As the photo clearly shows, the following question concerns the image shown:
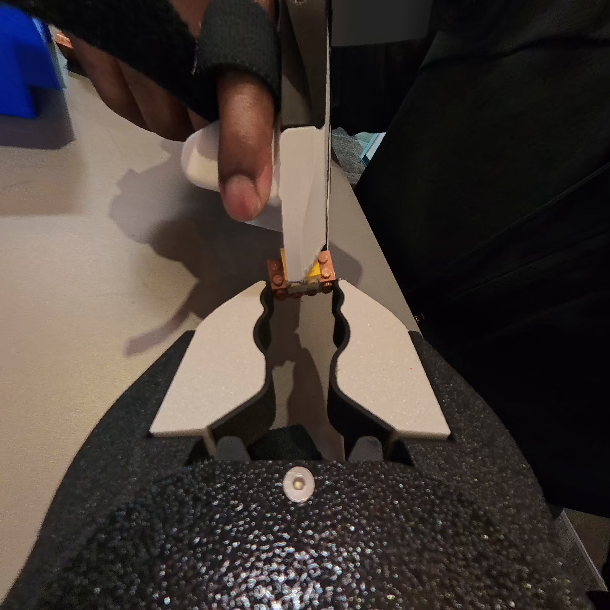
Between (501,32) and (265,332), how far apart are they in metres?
0.29

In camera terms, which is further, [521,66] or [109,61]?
[521,66]

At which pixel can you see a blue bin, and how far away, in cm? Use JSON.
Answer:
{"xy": [14, 60], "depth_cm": 15.7}

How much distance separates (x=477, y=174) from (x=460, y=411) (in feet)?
0.76

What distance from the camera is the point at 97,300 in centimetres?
14.9

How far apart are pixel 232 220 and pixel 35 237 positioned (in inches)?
4.87

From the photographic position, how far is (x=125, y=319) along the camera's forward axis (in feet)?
0.49

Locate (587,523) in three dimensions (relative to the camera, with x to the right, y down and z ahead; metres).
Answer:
(1.308, 1.013, 1.229)

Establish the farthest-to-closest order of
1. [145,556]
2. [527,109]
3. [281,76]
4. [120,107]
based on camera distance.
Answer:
[527,109] > [120,107] > [281,76] > [145,556]

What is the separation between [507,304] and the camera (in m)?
0.21

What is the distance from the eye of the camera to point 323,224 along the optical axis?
10.5cm

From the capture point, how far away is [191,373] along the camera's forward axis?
76mm

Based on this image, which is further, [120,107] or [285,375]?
[285,375]

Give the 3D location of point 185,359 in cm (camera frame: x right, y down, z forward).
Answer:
(-3.7, 1.7, 8.0)

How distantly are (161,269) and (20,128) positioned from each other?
14.1 cm

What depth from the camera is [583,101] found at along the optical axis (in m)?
0.17

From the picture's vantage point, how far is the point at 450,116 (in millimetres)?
234

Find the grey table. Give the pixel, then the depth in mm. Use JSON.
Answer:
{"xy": [58, 263], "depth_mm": 150}

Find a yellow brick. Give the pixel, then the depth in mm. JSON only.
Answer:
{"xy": [315, 270], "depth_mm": 120}

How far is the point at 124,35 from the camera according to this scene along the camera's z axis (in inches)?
2.61
